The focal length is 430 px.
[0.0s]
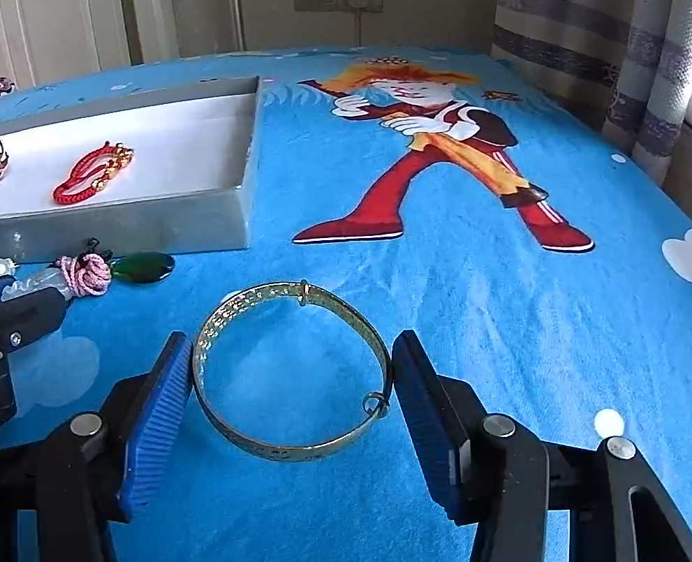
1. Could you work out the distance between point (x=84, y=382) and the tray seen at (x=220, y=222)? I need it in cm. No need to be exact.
The distance of point (x=84, y=382) from the tray seen at (x=220, y=222) is about 9 cm.
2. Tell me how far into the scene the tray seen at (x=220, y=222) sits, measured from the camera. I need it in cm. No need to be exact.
The estimated depth of the tray seen at (x=220, y=222) from the camera is 18 cm.
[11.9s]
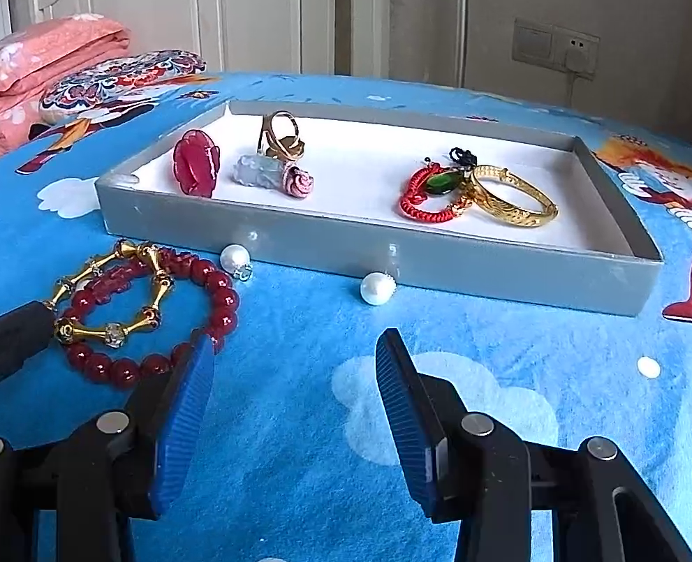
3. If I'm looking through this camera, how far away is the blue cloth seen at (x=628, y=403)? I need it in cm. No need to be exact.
In camera coordinates, the blue cloth seen at (x=628, y=403) has a depth of 14 cm.
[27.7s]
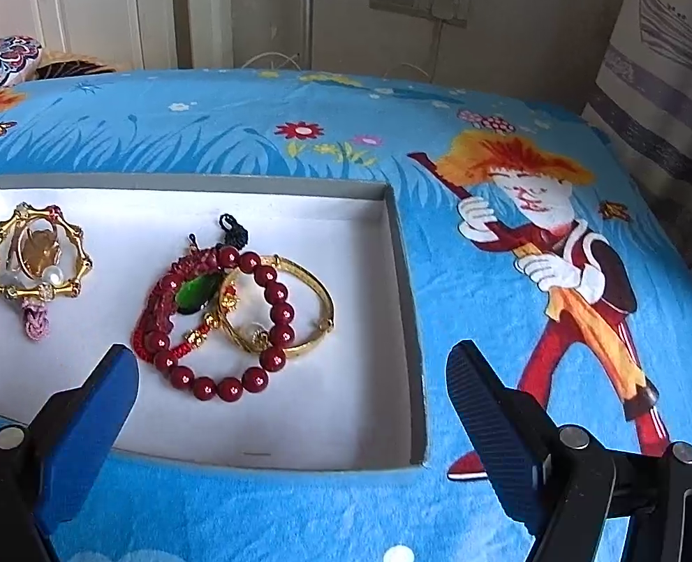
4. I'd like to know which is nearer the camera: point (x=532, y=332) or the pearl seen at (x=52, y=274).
Between point (x=532, y=332) and the pearl seen at (x=52, y=274), the one more in the foreground is the pearl seen at (x=52, y=274).
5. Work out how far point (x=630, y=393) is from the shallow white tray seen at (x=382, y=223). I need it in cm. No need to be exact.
The straight-line distance between point (x=630, y=393) and the shallow white tray seen at (x=382, y=223) is 19 cm.
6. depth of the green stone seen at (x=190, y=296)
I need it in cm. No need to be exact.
Looking through the camera, the green stone seen at (x=190, y=296) is about 22 cm away.
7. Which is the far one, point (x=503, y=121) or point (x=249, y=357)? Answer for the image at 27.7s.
Between point (x=503, y=121) and point (x=249, y=357), the more distant from the lens is point (x=503, y=121).
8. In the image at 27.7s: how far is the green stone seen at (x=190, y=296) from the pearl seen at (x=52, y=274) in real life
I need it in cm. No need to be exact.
A straight line from the pearl seen at (x=52, y=274) to the green stone seen at (x=190, y=296) would be 8 cm long.
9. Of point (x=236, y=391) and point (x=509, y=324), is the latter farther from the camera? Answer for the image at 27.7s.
Yes.
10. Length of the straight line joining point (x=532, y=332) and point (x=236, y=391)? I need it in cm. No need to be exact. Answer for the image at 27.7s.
Measured point to point, point (x=532, y=332) and point (x=236, y=391) are 17 cm apart.
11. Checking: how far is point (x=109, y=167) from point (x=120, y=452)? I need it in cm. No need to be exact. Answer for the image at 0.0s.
The distance separating point (x=109, y=167) and point (x=120, y=452) is roughly 24 cm.
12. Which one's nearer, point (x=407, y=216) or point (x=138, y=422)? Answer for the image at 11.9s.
Of point (x=407, y=216) and point (x=138, y=422), nearest the camera position is point (x=138, y=422).
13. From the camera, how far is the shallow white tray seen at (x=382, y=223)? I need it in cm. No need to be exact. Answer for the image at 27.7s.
The z-distance from the camera to the shallow white tray seen at (x=382, y=223) is 27 cm.
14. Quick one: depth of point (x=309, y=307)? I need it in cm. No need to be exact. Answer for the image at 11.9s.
The distance from the camera to point (x=309, y=307) is 19 cm.
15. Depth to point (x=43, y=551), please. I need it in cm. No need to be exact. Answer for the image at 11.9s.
The depth of point (x=43, y=551) is 9 cm.
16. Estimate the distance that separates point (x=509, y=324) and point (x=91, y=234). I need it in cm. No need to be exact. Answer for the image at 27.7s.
The 3D distance between point (x=509, y=324) and point (x=91, y=234) comes to 27 cm.
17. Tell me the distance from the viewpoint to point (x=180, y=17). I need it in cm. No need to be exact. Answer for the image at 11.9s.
Seen from the camera, point (x=180, y=17) lies at a depth of 95 cm.
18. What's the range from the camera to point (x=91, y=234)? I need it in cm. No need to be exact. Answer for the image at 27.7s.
The z-distance from the camera to point (x=91, y=234) is 24 cm.
